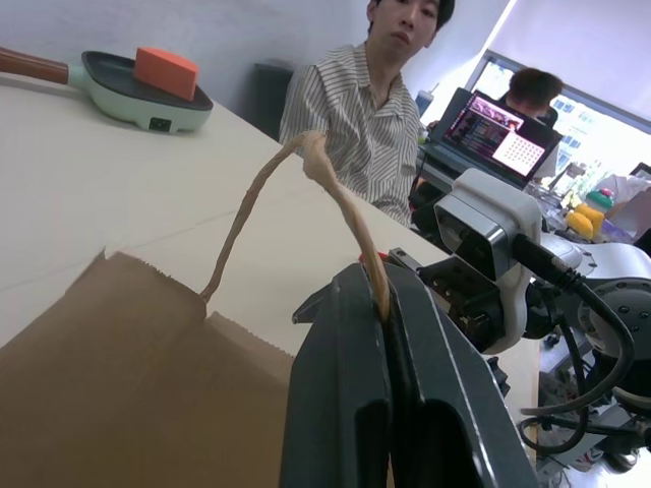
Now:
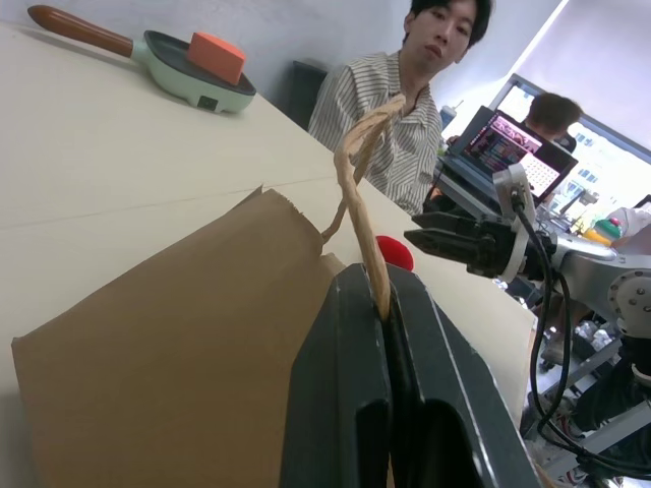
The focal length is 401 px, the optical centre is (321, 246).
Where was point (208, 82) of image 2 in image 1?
[157, 103]
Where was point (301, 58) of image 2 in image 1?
[263, 60]
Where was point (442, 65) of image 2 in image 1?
[412, 51]
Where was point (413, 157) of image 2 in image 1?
[392, 150]
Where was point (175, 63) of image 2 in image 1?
[121, 84]
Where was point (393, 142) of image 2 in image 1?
[369, 138]
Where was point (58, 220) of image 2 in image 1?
out of view
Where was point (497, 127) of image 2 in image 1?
[476, 108]
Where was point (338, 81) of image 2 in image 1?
[304, 82]
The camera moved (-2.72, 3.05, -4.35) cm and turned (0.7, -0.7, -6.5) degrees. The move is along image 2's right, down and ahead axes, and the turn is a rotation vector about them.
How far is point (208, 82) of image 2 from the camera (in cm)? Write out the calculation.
In image 1: (157, 103)
Lens distortion: small
Without the rotation = (157, 103) rotated by (-0.7, 0.7, 6.5) degrees = (180, 92)
Disparity in x = 180 - 208 = -28 px
Pixels from centre = 180 - 321 = -141 px
Depth = (focal length · move right - pixels from centre · move ahead) / disparity = (401 · (-2.72) - (-141) · (-4.35)) / (-28) = (-1090.72 - 613.35) / (-28) = -1704.07 / (-28) = 60.9 cm
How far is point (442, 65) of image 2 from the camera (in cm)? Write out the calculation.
In image 1: (412, 51)
Lens distortion: small
Without the rotation = (412, 51) rotated by (-0.7, 0.7, 6.5) degrees = (438, 68)
Disparity in x = 438 - 442 = -4 px, too small to triangulate
Depth ≈ 101.1 cm
